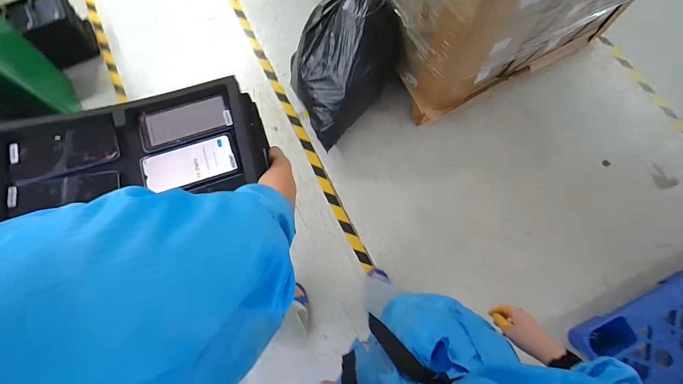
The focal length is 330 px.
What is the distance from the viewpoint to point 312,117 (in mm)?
1514

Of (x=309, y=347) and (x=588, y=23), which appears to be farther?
(x=588, y=23)

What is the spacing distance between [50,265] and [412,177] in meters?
1.491

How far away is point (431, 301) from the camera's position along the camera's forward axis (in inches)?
27.61

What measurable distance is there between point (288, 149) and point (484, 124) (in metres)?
0.940

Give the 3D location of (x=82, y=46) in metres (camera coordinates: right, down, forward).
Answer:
(-1.268, -0.713, 1.599)

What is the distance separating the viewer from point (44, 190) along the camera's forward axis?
53.6 cm

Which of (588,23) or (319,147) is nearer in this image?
(319,147)

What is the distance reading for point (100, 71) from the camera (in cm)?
164.9

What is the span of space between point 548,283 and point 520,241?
0.192 m

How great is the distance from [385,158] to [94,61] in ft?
5.075

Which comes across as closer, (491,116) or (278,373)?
(278,373)

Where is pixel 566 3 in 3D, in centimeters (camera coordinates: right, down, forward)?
(90.4, -75.8, 131.0)

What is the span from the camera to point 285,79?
1.737 metres

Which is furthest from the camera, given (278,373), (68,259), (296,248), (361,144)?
(361,144)

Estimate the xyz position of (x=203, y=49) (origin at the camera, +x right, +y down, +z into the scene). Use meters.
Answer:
(-0.768, -0.796, 1.821)

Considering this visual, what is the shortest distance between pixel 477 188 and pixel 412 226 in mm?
338

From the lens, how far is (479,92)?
164.3cm

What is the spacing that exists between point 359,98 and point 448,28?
22.62 inches

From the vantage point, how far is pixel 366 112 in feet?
5.557

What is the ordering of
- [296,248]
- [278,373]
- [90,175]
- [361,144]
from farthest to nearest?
[361,144] → [296,248] → [278,373] → [90,175]

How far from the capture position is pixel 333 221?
149.5cm

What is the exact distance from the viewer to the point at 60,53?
1.564m
